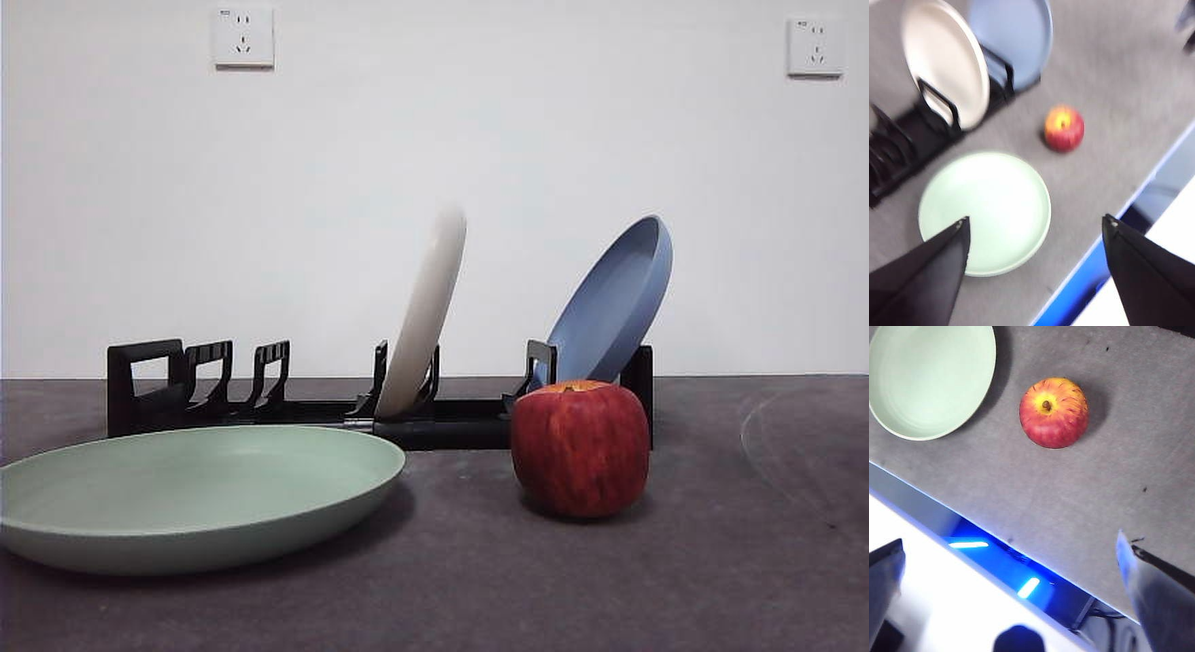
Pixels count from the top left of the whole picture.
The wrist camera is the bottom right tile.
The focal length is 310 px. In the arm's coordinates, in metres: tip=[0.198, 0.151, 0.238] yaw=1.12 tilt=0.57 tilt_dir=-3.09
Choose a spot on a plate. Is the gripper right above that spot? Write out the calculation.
Plate: pixel (929, 377)
Spot straight below the gripper: (1071, 535)
Gap right in the image ≈ -0.190 m
Gap up in the image ≈ 0.209 m
Image right, in the arm's axes = (cos(yaw), sin(yaw)) = (cos(1.12), sin(1.12)) = (0.436, 0.900)
Image up, in the arm's axes = (-sin(yaw), cos(yaw)) = (-0.900, 0.436)
Move = gap right × image right + gap up × image up = -0.190 × (0.436, 0.900) + 0.209 × (-0.900, 0.436) = (-0.271, -0.080) m
New position = tip + move = (0.198, 0.151) + (-0.271, -0.080) = (-0.073, 0.071) m
Length of the move = √((-0.271)² + (-0.080)²) = 0.283 m
Lined up (within 0.02 m)? 0.283 ≥ 0.02, so no
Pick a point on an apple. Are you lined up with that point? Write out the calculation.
Apple: pixel (1053, 411)
Spot straight below the gripper: (1071, 535)
Gap right in the image ≈ -0.010 m
Gap up in the image ≈ 0.123 m
Image right, in the arm's axes = (cos(yaw), sin(yaw)) = (cos(1.12), sin(1.12)) = (0.436, 0.900)
Image up, in the arm's axes = (-sin(yaw), cos(yaw)) = (-0.900, 0.436)
Move = gap right × image right + gap up × image up = -0.010 × (0.436, 0.900) + 0.123 × (-0.900, 0.436) = (-0.115, 0.045) m
New position = tip + move = (0.198, 0.151) + (-0.115, 0.045) = (0.083, 0.196) m
Length of the move = √((-0.115)² + 0.045²) = 0.123 m
Lined up (within 0.02 m)? 0.123 ≥ 0.02, so no
